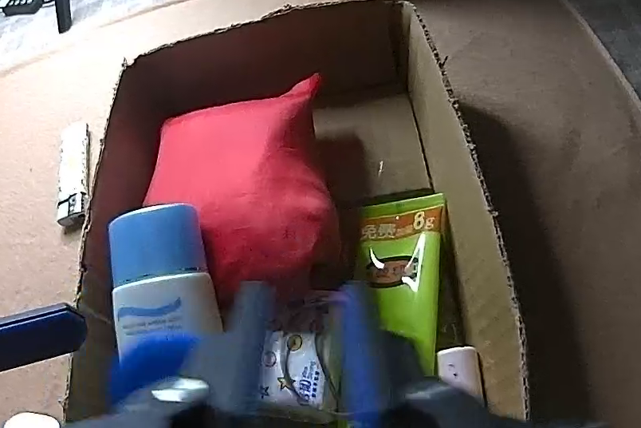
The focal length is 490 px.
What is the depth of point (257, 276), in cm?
19.8
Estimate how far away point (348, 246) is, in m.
0.239
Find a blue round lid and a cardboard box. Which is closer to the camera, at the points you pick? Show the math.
Blue round lid: at (154, 240), depth: about 18.9 cm
Cardboard box: at (389, 124), depth: about 28.1 cm
Depths: 18.9 < 28.1
Closer to the camera: blue round lid
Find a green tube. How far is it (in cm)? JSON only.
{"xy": [398, 258], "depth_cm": 21.8}
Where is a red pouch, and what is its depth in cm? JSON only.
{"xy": [243, 160], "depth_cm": 22.1}
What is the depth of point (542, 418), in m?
0.182
